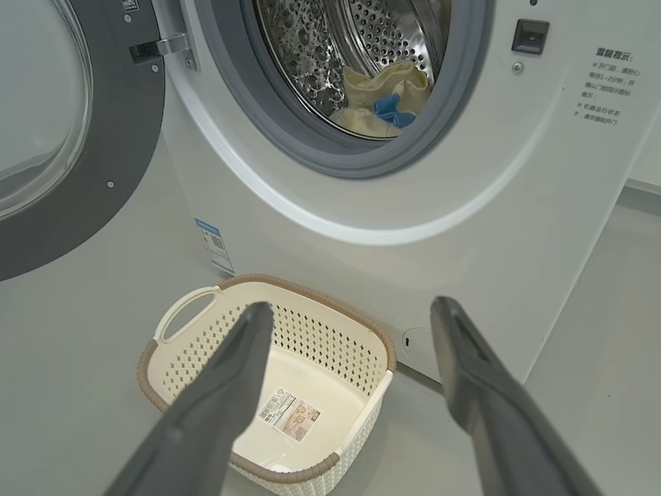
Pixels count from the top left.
(1) What is the true 3D distance from the spot at pixel (555, 191) to the basket at (329, 337)?
Solution: About 36.9 centimeters
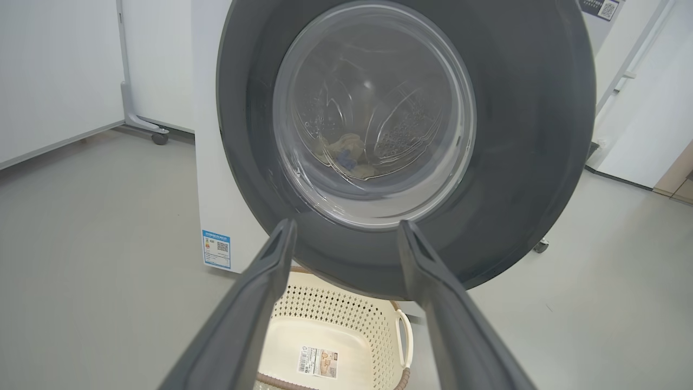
(2) What is the true 3D distance from the spot at pixel (530, 225) to the spot at pixel (566, 375)?
Solution: About 68.5 centimeters
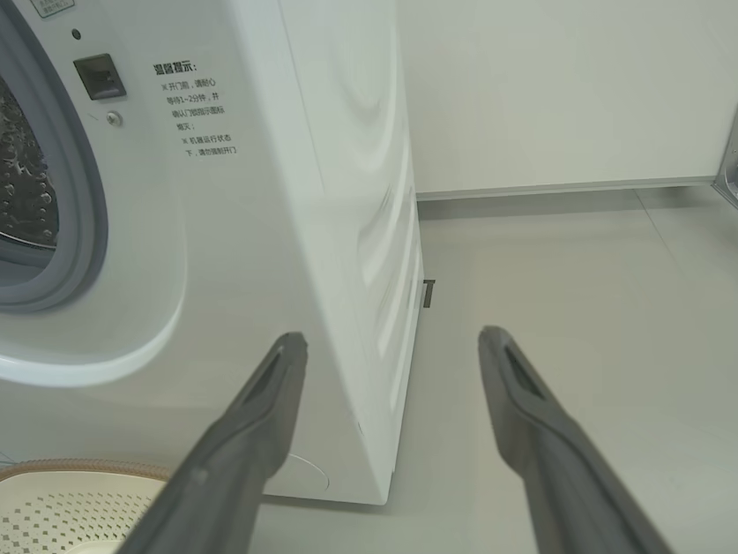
(3) What is the true 3D distance from the basket at (33, 534) to the spot at pixel (366, 89)?
Solution: About 59.2 centimeters
